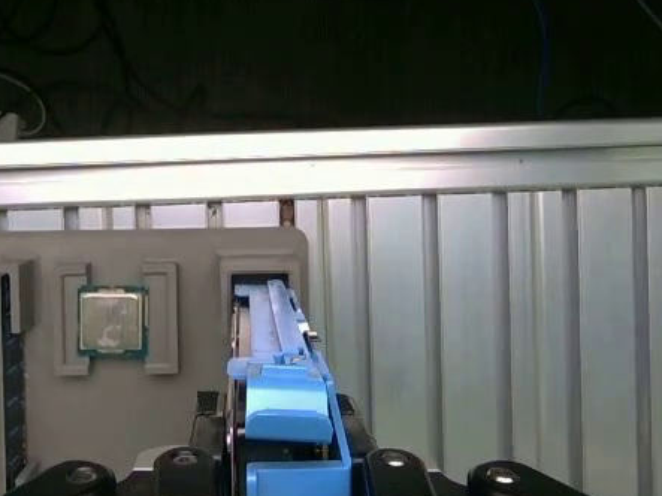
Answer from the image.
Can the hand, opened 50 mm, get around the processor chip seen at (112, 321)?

yes

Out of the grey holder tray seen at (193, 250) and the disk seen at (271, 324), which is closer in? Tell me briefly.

The disk, I think.

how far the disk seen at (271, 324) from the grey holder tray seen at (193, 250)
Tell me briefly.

About 137 mm, straight-line.

